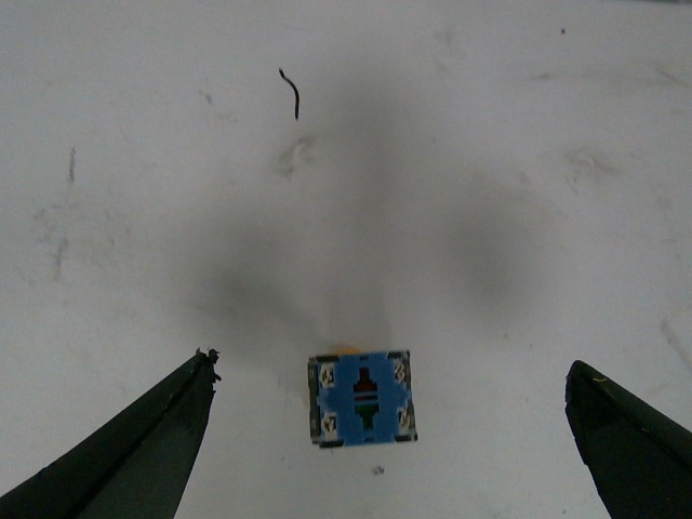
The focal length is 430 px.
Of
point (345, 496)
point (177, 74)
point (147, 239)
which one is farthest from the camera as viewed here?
point (177, 74)

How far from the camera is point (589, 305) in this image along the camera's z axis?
0.771 ft

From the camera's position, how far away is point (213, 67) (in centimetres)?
25.3

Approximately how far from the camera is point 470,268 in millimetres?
235

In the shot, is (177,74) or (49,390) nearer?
(49,390)

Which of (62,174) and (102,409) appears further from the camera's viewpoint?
(62,174)

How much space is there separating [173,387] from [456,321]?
0.558 ft

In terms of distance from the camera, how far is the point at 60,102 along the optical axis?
24.1 centimetres

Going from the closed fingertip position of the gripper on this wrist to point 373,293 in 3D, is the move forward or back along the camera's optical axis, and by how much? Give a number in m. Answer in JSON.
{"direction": "forward", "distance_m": 0.125}

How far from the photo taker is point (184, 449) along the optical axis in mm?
86

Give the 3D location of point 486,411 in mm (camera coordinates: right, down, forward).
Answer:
(70, 73, 216)

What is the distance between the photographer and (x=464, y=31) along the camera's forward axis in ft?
0.901

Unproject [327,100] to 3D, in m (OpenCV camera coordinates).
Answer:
(-0.011, -0.098, 0.254)

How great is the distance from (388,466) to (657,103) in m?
0.276

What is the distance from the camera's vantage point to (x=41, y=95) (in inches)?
9.48

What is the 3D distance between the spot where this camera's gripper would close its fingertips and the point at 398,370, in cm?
4.5

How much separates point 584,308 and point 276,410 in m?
0.173

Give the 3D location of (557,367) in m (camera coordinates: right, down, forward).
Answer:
(0.111, 0.053, 0.225)

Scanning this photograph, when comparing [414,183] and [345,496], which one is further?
[414,183]

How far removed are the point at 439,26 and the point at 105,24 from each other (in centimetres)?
20.5

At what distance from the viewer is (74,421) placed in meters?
0.201

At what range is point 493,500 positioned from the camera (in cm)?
20.6

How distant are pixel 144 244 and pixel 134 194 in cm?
3.0

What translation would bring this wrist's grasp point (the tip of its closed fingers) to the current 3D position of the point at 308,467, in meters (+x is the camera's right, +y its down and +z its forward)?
(-0.027, 0.074, 0.102)

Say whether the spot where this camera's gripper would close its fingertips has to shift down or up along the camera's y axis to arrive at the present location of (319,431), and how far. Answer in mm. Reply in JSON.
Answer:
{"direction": "down", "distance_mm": 33}

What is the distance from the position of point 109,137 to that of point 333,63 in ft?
0.446

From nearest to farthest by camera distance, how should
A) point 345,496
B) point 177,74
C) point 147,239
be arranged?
1. point 345,496
2. point 147,239
3. point 177,74
